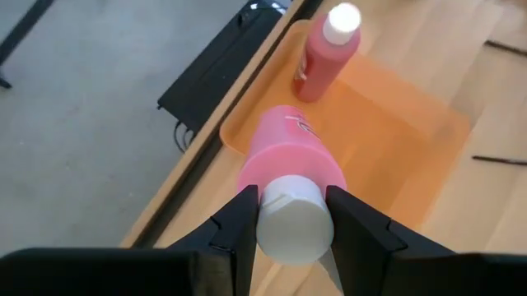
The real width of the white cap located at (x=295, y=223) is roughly 2.4 cm.
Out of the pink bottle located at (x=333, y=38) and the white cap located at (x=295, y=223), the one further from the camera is the pink bottle.
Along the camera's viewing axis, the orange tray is 38.0 cm out.
